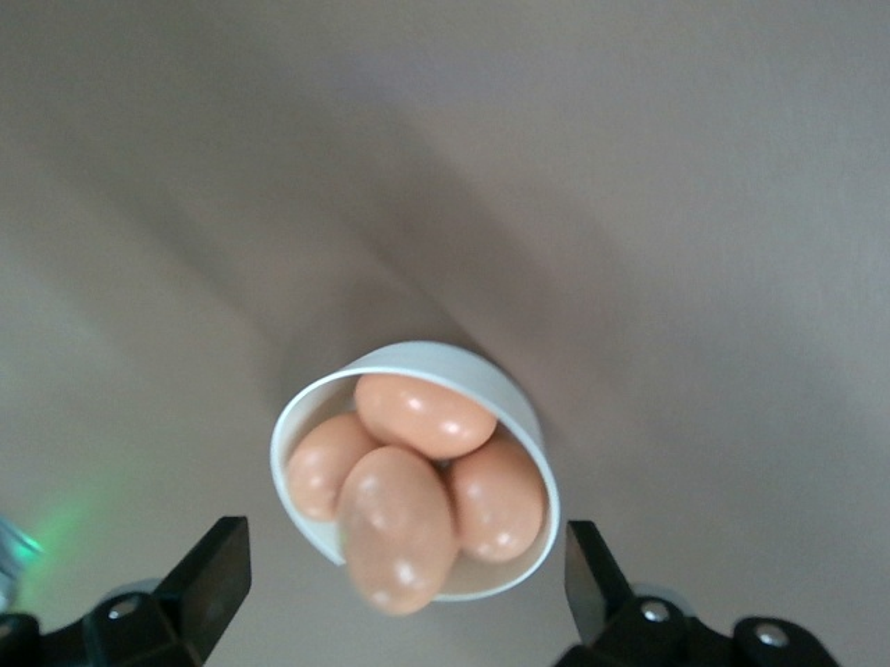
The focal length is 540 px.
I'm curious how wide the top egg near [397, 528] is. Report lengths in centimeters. 4.3
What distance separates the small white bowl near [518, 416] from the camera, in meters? 0.206
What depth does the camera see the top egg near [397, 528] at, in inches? 7.6
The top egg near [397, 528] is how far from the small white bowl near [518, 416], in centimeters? 6.1
